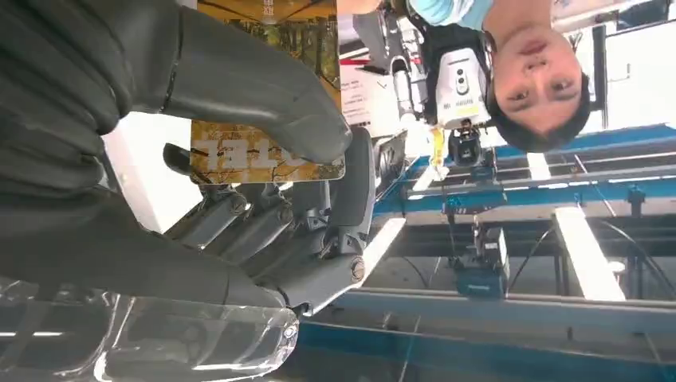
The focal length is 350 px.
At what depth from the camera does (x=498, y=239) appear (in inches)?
78.44

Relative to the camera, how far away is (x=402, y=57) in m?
1.82

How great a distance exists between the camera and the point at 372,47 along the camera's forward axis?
343.5cm

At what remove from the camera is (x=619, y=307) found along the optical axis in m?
1.90

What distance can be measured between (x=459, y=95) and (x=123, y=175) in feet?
10.31

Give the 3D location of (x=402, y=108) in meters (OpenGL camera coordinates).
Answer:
(0.360, 0.472, -1.923)

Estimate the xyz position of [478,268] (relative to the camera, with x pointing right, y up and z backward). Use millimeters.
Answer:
(839, -453, -2058)

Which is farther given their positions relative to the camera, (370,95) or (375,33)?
(370,95)

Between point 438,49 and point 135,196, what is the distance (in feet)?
10.09

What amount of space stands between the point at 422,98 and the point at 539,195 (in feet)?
10.01

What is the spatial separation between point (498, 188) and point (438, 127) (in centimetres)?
267.1

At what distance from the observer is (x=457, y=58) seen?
173.7 cm

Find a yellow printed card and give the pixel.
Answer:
(267,155)

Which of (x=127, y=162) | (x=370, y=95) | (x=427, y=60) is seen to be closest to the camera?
(x=427, y=60)

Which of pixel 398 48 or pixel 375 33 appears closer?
pixel 398 48

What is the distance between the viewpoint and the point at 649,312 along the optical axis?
182.7 cm

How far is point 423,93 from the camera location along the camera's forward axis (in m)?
1.93

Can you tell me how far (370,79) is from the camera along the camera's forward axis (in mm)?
7924
